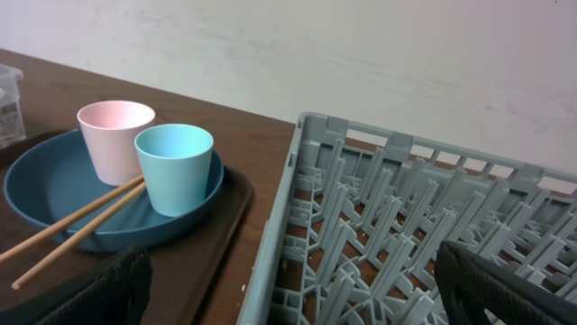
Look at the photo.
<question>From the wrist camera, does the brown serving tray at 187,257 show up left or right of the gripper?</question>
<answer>Hmm, left.</answer>
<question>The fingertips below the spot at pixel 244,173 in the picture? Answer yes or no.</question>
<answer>Yes.</answer>
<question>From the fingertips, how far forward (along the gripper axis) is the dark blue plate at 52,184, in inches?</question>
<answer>Still 7.7in.</answer>
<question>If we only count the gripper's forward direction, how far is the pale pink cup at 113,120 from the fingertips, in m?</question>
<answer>I'd say 0.253m.</answer>
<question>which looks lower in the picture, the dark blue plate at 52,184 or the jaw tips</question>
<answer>In the picture, the jaw tips appear lower than the dark blue plate at 52,184.</answer>
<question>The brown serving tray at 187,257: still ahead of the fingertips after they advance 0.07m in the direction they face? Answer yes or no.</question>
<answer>Yes</answer>
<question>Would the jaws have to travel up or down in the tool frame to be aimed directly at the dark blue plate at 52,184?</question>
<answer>It's down.</answer>
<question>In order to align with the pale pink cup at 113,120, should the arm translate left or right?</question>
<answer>I'm going with left.</answer>
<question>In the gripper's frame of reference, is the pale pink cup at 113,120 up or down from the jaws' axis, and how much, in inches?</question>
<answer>It's 1.0in down in the gripper's frame.</answer>
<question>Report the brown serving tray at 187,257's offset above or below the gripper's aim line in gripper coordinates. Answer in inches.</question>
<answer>Shift 5.2in down.</answer>
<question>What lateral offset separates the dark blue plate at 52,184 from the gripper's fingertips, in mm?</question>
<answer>249mm to the left, roughly.</answer>
